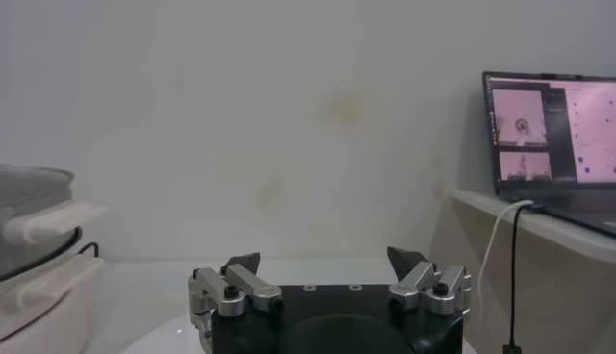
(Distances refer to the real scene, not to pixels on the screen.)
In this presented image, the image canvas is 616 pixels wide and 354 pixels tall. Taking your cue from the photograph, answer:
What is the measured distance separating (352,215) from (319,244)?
0.317 ft

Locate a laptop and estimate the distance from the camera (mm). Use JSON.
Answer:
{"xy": [549, 125], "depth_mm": 634}

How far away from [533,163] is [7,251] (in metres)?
0.792

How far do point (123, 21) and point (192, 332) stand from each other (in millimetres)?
545

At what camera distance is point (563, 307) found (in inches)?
21.70

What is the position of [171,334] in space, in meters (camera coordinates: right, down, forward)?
(-0.182, 0.198, 0.412)

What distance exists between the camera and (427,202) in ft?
2.295

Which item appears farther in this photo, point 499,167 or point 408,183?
point 408,183

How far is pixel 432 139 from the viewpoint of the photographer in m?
0.672

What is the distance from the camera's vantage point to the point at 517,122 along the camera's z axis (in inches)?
24.73

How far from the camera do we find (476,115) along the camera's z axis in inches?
26.48

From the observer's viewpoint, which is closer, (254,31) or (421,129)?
(254,31)

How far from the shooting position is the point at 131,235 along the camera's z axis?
25.49 inches

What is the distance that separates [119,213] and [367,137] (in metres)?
0.526

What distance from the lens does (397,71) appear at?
636 millimetres

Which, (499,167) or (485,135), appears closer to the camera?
(499,167)

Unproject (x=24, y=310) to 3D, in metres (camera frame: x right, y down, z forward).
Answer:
(-0.266, 0.118, 0.292)

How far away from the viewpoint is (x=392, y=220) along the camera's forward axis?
69.9cm
